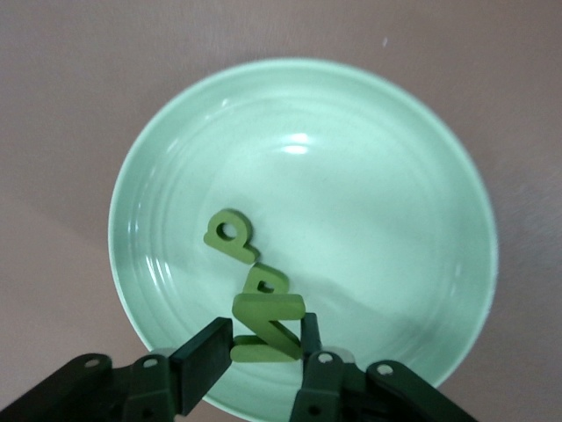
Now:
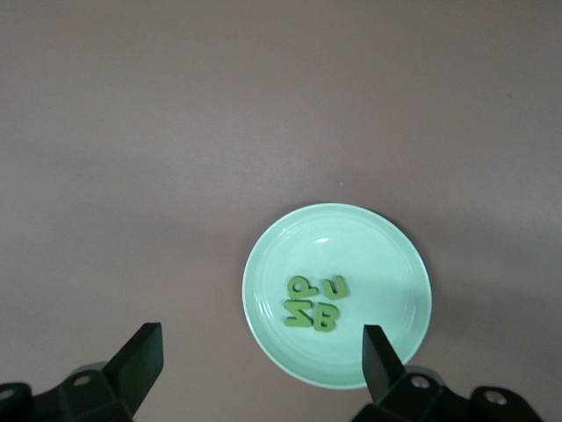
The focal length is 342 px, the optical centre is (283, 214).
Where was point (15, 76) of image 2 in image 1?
out of view
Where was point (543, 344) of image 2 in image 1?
out of view
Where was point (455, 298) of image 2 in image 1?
[504, 335]
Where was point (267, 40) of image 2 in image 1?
out of view
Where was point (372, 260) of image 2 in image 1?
[389, 223]
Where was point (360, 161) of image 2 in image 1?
[450, 0]
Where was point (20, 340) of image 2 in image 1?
out of view
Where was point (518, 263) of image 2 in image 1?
out of view
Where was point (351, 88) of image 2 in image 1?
out of view
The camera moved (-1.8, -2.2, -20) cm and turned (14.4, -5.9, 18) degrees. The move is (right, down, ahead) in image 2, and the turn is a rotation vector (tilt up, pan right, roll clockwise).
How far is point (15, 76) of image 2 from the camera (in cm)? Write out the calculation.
Same point in image 1: out of view, so can't triangulate
Estimated depth ≈ 47.0 cm
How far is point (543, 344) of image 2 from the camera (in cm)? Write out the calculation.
Same point in image 1: out of view, so can't triangulate
Estimated depth ≈ 34.1 cm
